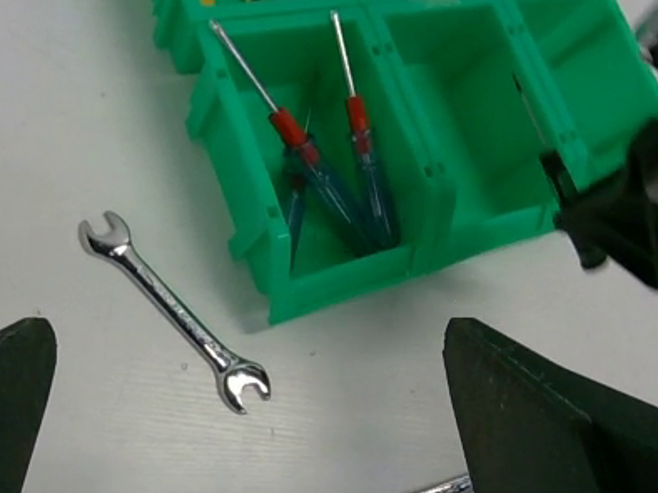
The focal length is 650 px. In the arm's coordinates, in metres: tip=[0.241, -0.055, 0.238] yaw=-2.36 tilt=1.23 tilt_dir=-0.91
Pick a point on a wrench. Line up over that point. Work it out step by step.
Wrench: at (232, 371)
Spot straight below the gripper: (127, 420)
Error right in the picture ≈ 0.063 m
Error up in the picture ≈ 0.031 m
Picture right, in the arm's axes = (cos(yaw), sin(yaw)) = (cos(-2.36), sin(-2.36)) = (-0.710, -0.704)
Picture up, in the arm's axes = (-sin(yaw), cos(yaw)) = (0.704, -0.710)
Move = error right × picture right + error up × picture up = 0.063 × (-0.710, -0.704) + 0.031 × (0.704, -0.710) = (-0.023, -0.066) m
Goal = tip + move = (0.241, -0.055) + (-0.023, -0.066) = (0.218, -0.121) m
Length of the move = √((-0.023)² + (-0.066)²) = 0.070 m
Lined up before moving (within 0.02 m)? 0.070 ≥ 0.02, so no
